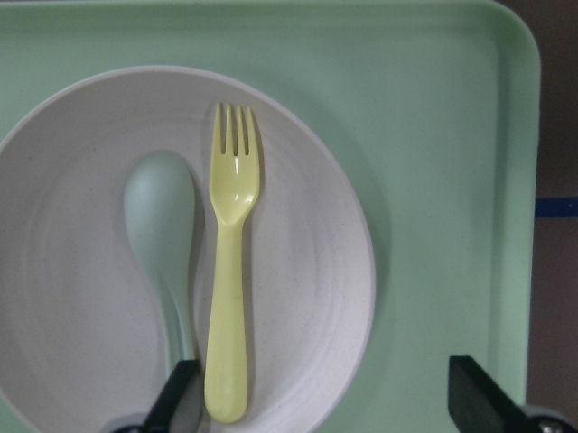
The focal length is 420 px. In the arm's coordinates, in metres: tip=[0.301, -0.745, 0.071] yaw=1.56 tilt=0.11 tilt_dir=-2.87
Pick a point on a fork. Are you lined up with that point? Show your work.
Fork: at (228, 297)
Going straight down, the gripper lands at: (318, 329)
Offset right in the image ≈ -0.045 m
Offset up in the image ≈ 0.018 m
Image right, in the arm's axes = (cos(yaw), sin(yaw)) = (cos(1.56), sin(1.56)) = (0.011, 1.000)
Image up, in the arm's axes = (-sin(yaw), cos(yaw)) = (-1.000, 0.011)
Move = offset right * image right + offset up * image up = -0.045 * (0.011, 1.000) + 0.018 * (-1.000, 0.011) = (-0.018, -0.045) m
Goal = tip + move = (0.301, -0.745) + (-0.018, -0.045) = (0.283, -0.790) m
Distance to move = sqrt((-0.018)^2 + (-0.045)^2) = 0.048 m
Lined up (within 0.02 m)? 0.048 >= 0.02, so no
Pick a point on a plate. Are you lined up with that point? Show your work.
Plate: at (316, 270)
Going straight down, the gripper lands at: (318, 329)
Offset right in the image ≈ 0.000 m
Offset up in the image ≈ 0.030 m
Image right, in the arm's axes = (cos(yaw), sin(yaw)) = (cos(1.56), sin(1.56)) = (0.011, 1.000)
Image up, in the arm's axes = (-sin(yaw), cos(yaw)) = (-1.000, 0.011)
Move = offset right * image right + offset up * image up = 0.000 * (0.011, 1.000) + 0.030 * (-1.000, 0.011) = (-0.030, 0.000) m
Goal = tip + move = (0.301, -0.745) + (-0.030, 0.000) = (0.271, -0.745) m
Distance to move = sqrt((-0.030)^2 + 0.000^2) = 0.030 m
Lined up (within 0.02 m)? 0.030 >= 0.02, so no
